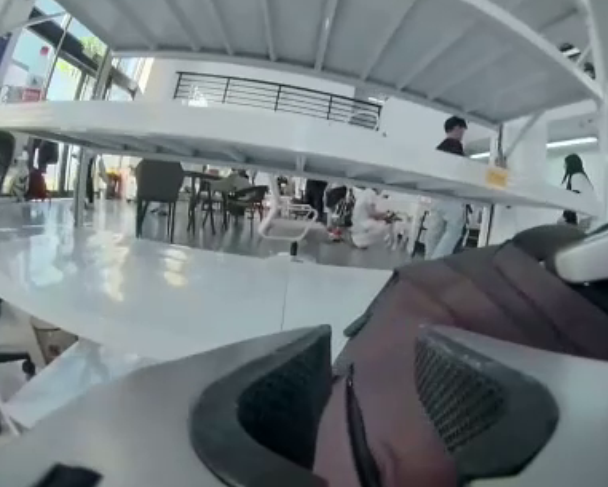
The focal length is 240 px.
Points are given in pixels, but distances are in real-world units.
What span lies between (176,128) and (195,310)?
39.7cm

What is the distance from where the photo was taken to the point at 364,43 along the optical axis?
2.010ft

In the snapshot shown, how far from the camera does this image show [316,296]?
713mm

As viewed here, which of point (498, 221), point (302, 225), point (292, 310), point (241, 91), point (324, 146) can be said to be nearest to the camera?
point (324, 146)

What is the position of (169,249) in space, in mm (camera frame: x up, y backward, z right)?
(-33, -954, -531)

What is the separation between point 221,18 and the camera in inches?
23.52

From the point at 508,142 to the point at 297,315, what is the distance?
1.262 m

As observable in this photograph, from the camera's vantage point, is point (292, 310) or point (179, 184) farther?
point (179, 184)

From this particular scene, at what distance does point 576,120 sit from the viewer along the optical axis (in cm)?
195.5

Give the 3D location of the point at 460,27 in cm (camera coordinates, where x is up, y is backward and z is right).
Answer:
(57.1, -39.2, 37.4)

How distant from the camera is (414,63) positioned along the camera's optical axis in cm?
64.1

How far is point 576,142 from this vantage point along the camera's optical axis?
7.483 feet

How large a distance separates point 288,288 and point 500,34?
3.088 feet

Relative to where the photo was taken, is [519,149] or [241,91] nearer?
[519,149]

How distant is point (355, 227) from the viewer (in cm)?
334.3

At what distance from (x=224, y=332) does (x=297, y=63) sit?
3.113ft

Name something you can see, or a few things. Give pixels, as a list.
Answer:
- grey fabric (391, 447)

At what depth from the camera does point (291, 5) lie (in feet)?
1.641
